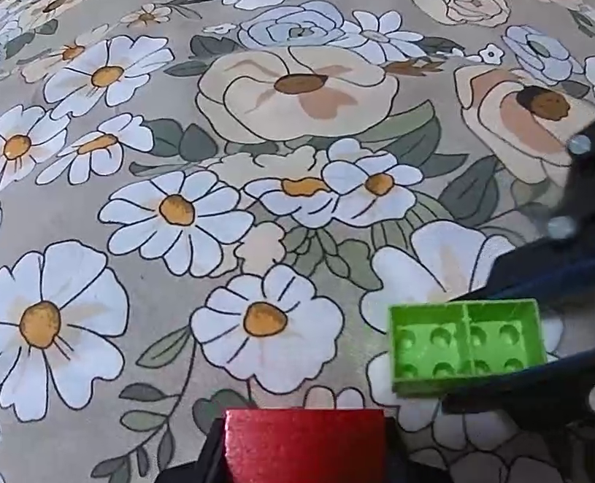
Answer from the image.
I need the actual distance from the flowered cloth at (47, 217) to the point at (515, 109), not the on-screen one. Report lengths in millimeters.
207 millimetres
I need the actual distance from the red block at (304, 446) to the point at (417, 353), not the on-screen one. Report lengths in millimeters.
39 millimetres
I need the actual distance from the point at (98, 229) to the point at (240, 2), not the on-screen one. Report lengths in millimeters.
196 millimetres
I need the actual distance from the point at (152, 138) to the point at (6, 65), not the on-screen one. Report lengths in millimeters.
213 millimetres
